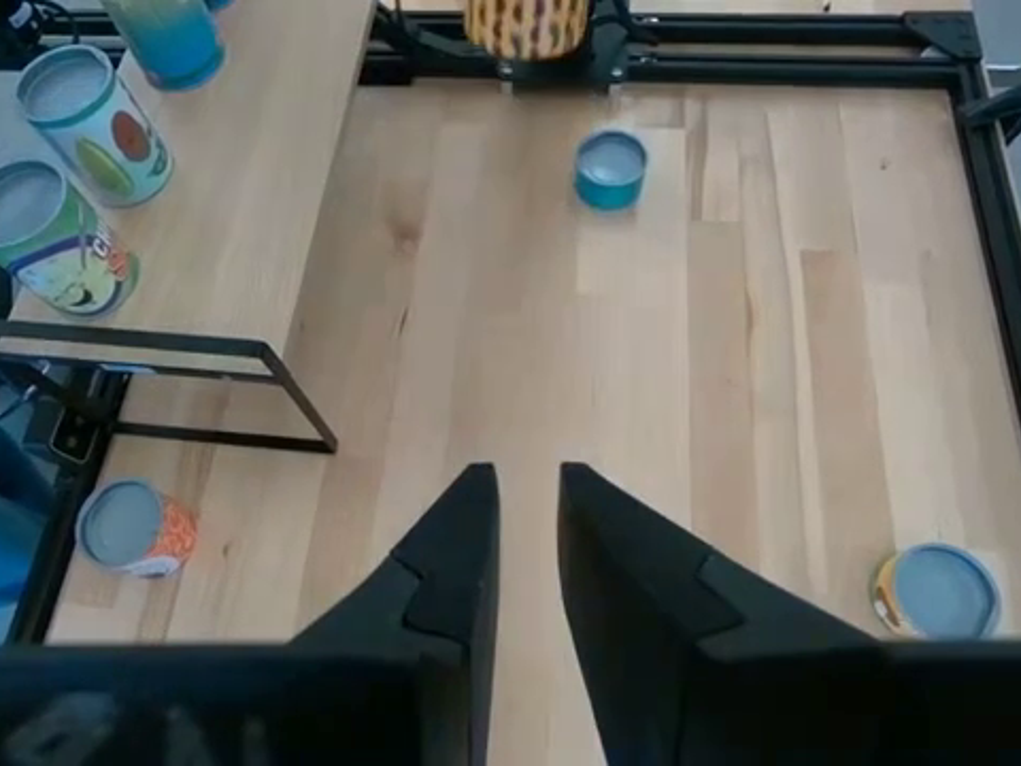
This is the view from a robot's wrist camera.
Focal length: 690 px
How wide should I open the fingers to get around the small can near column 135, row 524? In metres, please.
0.081 meters.
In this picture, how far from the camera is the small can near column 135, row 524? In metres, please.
0.489 meters.
